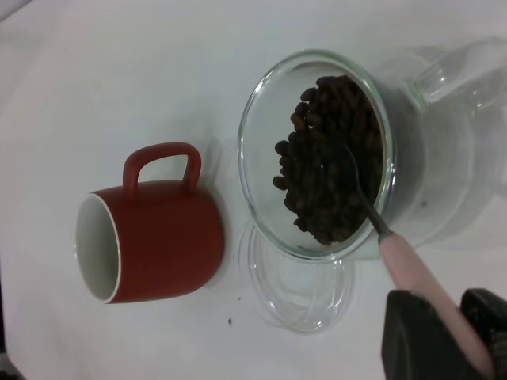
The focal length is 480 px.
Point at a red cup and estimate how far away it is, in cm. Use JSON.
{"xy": [150, 237], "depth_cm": 32.6}
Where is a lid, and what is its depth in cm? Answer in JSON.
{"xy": [298, 296], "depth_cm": 31.8}
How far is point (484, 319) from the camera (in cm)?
11.4
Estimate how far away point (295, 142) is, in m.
0.231
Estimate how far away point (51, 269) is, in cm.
67.6
